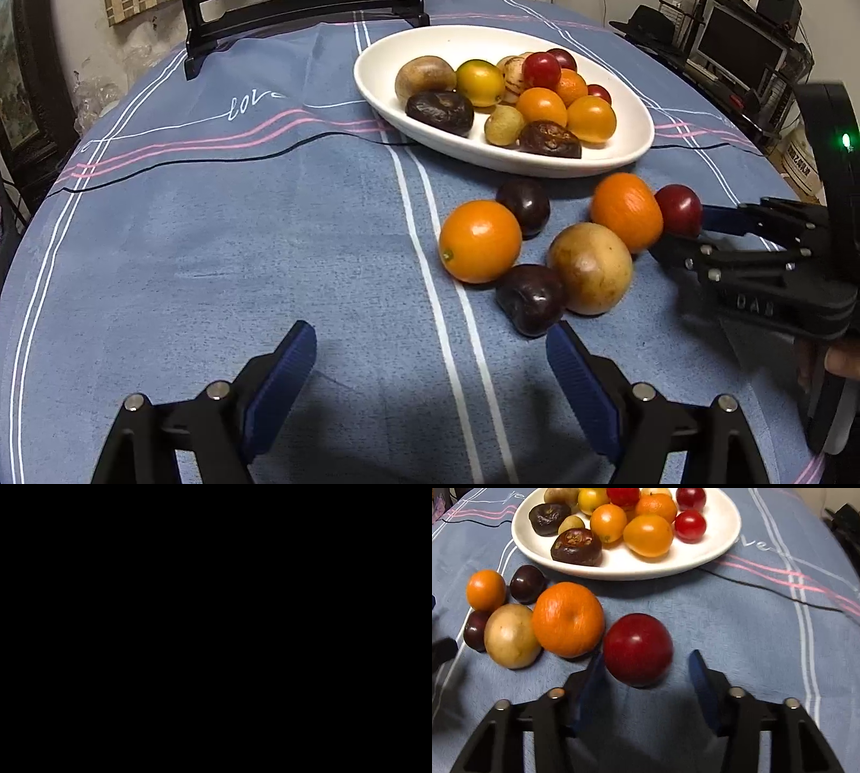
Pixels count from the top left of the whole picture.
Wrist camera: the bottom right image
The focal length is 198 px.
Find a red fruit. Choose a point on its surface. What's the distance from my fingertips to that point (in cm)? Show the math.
Where the fingertips would meet: at (649, 659), depth ~ 12.9 cm
Red fruit: at (637, 649), depth ~ 9.5 cm
Forward = object depth - fingertip depth = 9.5 - 12.9 = -3.4 cm
Right of the fingertips ~ -0.6 cm
Down from the fingertips ~ -1.5 cm
Straight-line distance = sqrt(forward**2 + right**2 + down**2) = sqrt((-3.4)**2 + (-0.6)**2 + (-1.5)**2) = 3.8 cm
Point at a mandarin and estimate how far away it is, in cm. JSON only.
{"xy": [568, 619], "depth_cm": 10.2}
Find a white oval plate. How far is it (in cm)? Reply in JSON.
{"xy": [617, 573], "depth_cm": 12.2}
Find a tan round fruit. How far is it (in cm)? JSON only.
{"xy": [510, 636], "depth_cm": 9.9}
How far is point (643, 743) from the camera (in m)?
0.094
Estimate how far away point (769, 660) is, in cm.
12.6
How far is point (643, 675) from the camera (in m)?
0.098
